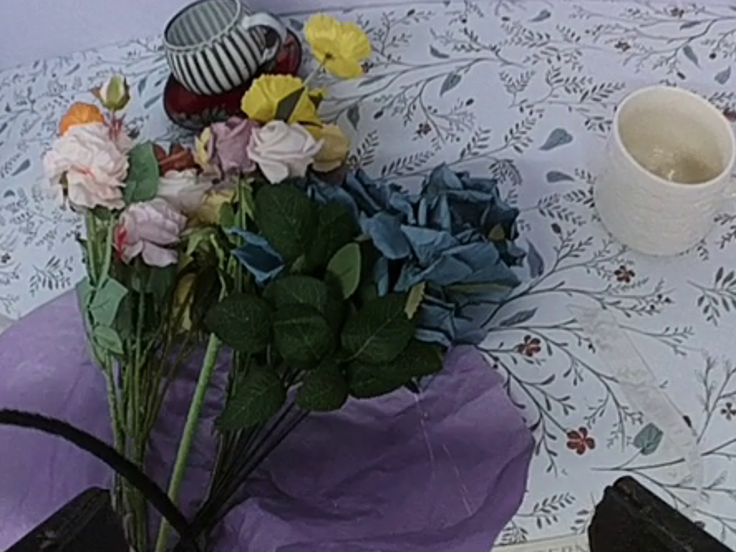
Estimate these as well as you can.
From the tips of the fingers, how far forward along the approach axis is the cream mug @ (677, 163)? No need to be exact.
31 centimetres
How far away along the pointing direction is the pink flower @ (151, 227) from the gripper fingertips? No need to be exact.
30 centimetres
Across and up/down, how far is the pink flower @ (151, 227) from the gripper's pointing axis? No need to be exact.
Left by 14 centimetres, down by 8 centimetres
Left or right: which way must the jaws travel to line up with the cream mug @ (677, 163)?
Right
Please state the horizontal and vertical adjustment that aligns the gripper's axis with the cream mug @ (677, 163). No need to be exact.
Right by 25 centimetres, down by 3 centimetres
